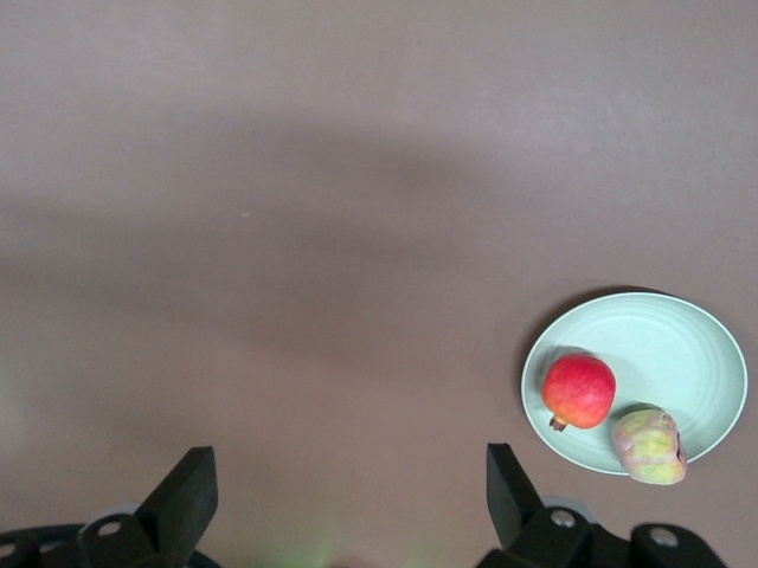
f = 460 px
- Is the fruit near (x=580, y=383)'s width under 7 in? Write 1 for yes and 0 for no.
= 1
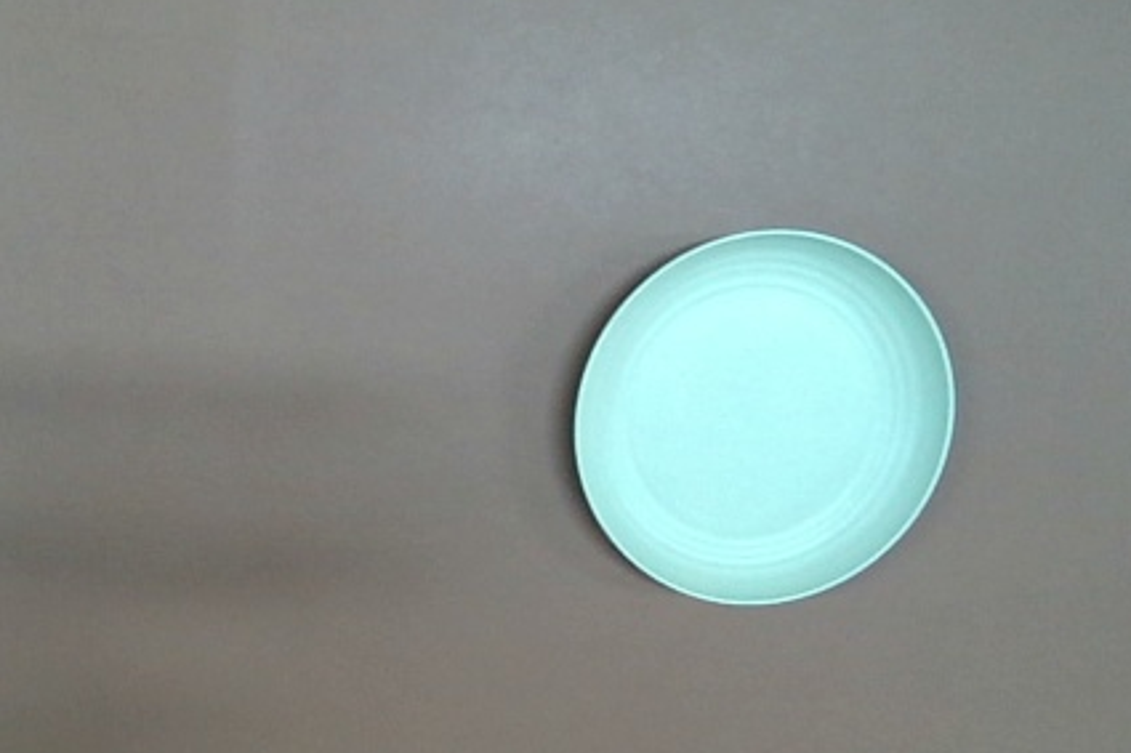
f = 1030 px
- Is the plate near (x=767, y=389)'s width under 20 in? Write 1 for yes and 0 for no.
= 1
